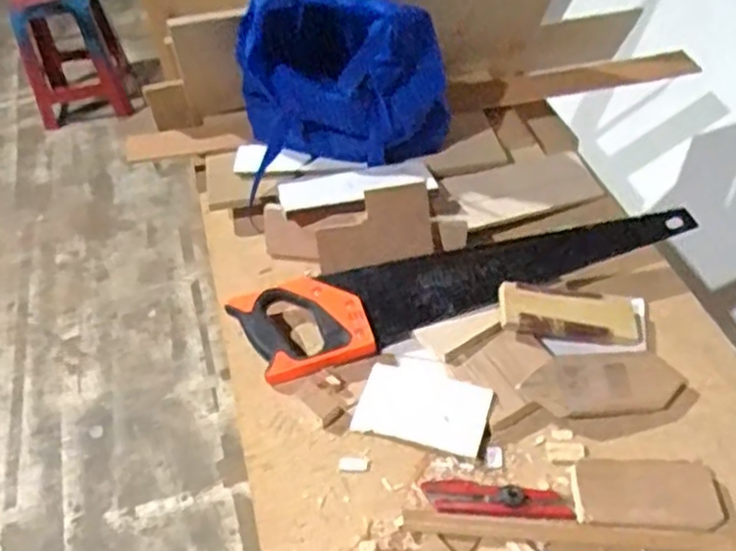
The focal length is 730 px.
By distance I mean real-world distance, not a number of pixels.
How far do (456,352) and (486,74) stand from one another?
447mm

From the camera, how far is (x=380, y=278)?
0.821 m

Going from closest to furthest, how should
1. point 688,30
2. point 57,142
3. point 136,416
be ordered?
point 688,30, point 136,416, point 57,142

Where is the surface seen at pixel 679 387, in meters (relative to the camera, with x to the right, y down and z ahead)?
(0.314, 0.113, 0.741)

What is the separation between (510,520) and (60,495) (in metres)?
1.246

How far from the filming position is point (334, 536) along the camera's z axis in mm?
666

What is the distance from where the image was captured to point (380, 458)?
28.14 inches

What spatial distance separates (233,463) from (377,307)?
0.901m

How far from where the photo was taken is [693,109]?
1240 mm

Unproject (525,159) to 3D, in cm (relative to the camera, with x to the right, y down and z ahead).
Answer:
(20.6, -15.1, 95.8)

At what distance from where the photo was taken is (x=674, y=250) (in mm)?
1207

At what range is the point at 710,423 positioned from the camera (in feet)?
2.366

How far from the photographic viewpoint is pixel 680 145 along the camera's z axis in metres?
1.261

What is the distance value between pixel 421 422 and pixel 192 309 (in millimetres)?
1247

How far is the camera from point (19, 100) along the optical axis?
7.526ft

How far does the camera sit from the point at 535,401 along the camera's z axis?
74.0 cm

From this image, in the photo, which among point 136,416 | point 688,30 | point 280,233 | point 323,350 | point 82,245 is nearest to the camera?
point 323,350

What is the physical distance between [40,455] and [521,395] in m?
1.297

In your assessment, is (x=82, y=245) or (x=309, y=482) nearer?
(x=309, y=482)

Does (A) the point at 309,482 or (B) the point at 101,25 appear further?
(B) the point at 101,25

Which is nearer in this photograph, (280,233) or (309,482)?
(309,482)

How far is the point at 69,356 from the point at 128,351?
0.458 feet

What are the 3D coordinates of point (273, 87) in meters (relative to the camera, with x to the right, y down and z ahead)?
(-0.110, -0.218, 0.852)
